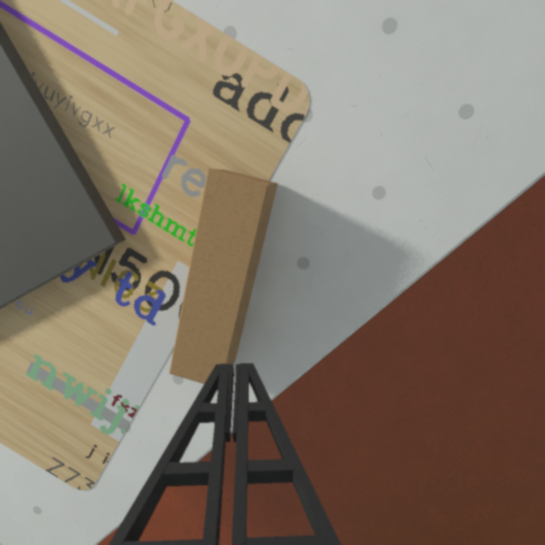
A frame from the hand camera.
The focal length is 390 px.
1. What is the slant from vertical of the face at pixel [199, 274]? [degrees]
90
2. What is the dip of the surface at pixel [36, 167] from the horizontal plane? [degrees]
0
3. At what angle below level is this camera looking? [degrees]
74
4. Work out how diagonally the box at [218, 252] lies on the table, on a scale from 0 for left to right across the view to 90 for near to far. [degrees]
76
